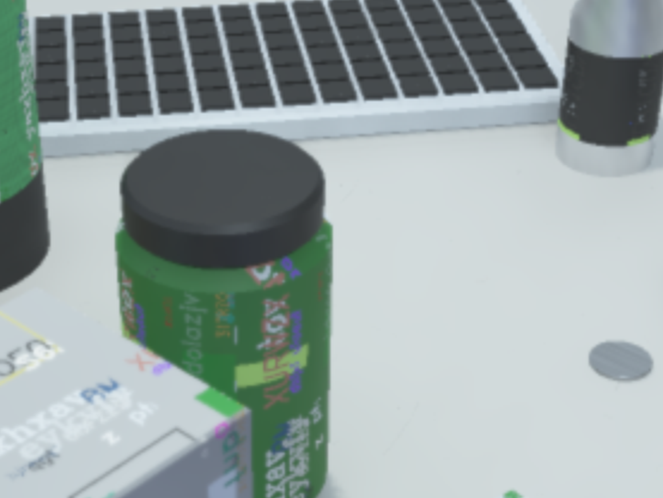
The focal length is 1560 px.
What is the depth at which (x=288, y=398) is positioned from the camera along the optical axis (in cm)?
47.4

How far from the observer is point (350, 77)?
2.448 feet

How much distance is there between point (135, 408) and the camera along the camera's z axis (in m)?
0.297

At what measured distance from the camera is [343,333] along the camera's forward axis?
1.966 feet

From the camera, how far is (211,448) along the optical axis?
293mm
